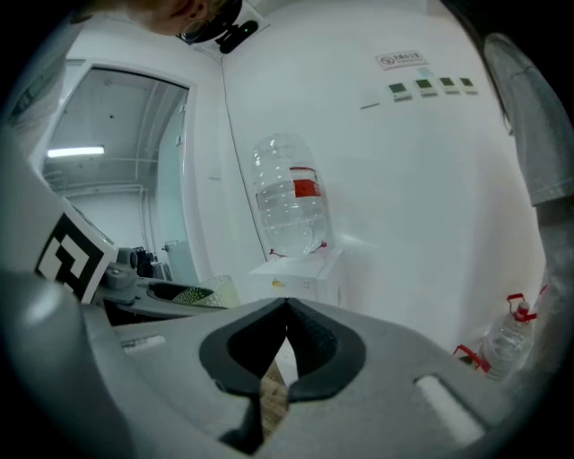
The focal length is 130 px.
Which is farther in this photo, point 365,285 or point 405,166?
point 365,285

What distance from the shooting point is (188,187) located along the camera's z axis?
0.764 m

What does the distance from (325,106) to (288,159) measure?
421 mm

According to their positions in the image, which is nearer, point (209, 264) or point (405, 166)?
point (405, 166)

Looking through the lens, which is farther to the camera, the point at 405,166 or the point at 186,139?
the point at 186,139

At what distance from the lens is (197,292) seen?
165 millimetres

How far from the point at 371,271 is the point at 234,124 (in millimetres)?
1283

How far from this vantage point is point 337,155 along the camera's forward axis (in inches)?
21.25

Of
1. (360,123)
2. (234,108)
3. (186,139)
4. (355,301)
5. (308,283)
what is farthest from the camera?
(234,108)

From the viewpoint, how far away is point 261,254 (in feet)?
2.756

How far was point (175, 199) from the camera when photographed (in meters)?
0.865

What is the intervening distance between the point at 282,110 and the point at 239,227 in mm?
789

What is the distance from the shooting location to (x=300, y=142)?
1.460 ft

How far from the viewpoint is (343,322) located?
0.065 meters

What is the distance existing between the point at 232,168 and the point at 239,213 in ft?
1.107

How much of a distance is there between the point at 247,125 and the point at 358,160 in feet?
2.509

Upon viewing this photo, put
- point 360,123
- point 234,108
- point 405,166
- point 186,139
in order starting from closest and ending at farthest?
point 405,166 < point 360,123 < point 186,139 < point 234,108

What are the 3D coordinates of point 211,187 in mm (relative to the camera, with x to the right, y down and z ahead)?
(-552, -307, 890)

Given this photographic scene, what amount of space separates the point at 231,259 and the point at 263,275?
0.605m

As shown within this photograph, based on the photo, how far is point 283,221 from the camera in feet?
1.427

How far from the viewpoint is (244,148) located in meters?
0.808

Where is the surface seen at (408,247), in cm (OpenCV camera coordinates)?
(49.3, 7.3, 44.0)

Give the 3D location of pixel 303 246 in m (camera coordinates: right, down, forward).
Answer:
(0.057, 0.056, 0.464)
